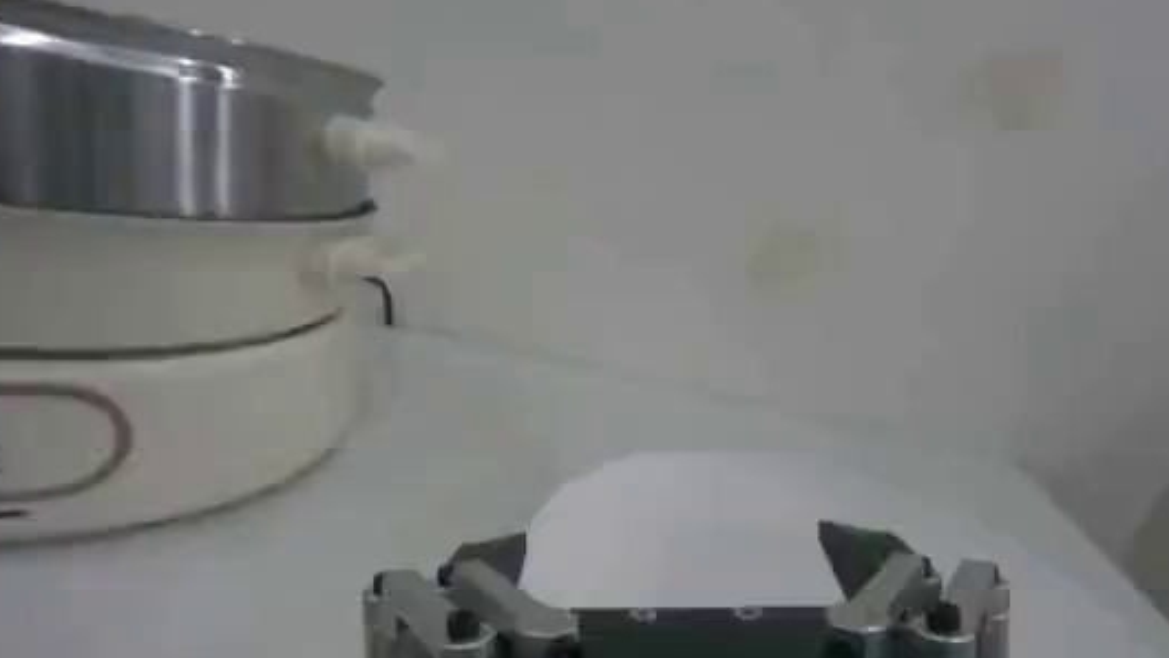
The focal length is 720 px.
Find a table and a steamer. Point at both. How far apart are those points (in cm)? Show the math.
Table: pixel (197, 641), depth ≈ 28.1 cm
Steamer: pixel (120, 285), depth ≈ 29.5 cm
Offset across the image ≈ 14.8 cm
Depth offset = 29.5 − 28.1 = 1.4 cm
Distance = √(offset across the image² + depth offset²) = √(14.8² + 1.4²) = 14.9 cm
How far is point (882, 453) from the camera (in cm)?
63.6
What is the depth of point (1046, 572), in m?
0.417
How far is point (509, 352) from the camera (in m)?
0.703
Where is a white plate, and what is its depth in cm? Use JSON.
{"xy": [748, 517], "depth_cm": 44.4}
